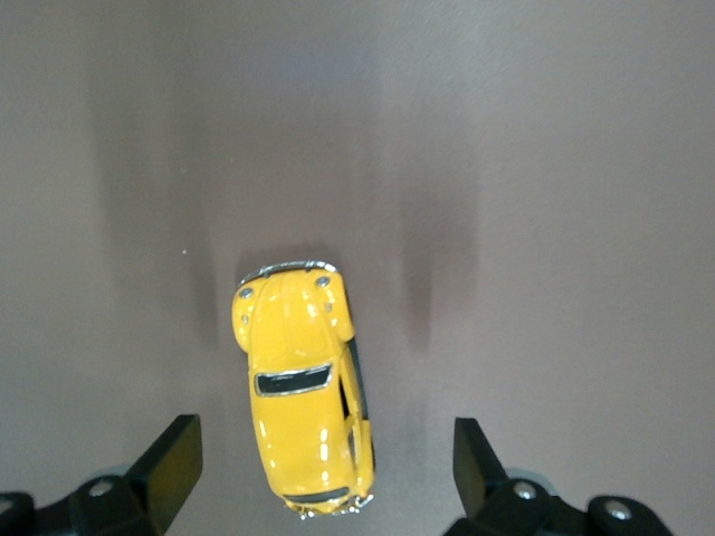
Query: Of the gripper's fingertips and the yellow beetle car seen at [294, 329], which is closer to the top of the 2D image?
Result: The yellow beetle car seen at [294, 329] is closer to the top edge than the gripper's fingertips.
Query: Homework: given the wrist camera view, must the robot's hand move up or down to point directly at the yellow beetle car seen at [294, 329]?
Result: Up in the wrist-cam view.
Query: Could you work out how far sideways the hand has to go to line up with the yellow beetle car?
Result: Looks like 14 mm to the left.
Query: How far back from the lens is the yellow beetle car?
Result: That's 163 mm.
